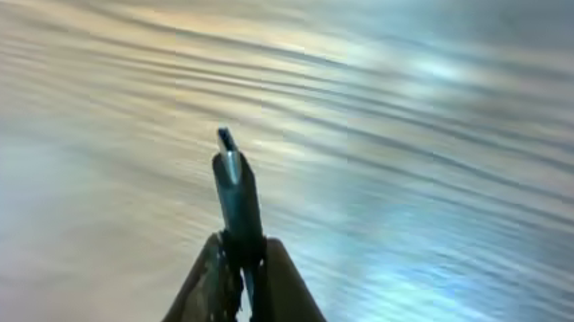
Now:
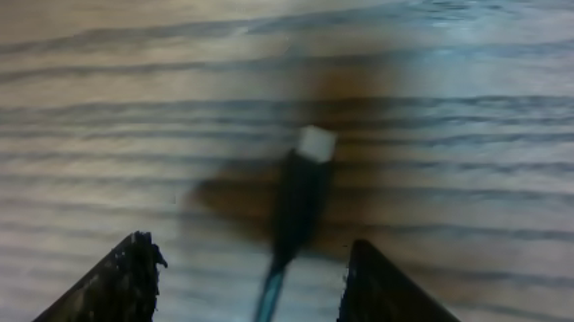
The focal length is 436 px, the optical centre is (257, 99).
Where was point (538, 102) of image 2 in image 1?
out of view
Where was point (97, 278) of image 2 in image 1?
on the gripper
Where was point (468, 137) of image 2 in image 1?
out of view
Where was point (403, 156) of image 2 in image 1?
out of view
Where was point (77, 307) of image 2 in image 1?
on the gripper
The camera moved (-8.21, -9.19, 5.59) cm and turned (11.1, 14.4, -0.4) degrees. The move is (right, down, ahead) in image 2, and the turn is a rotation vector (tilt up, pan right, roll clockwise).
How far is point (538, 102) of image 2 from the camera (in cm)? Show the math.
Same point in image 1: out of view, so can't triangulate
Depth ≈ 9.9 cm
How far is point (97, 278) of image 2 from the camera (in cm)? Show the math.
Same point in image 1: it moves with the camera, so can't triangulate
Depth ≈ 7.1 cm
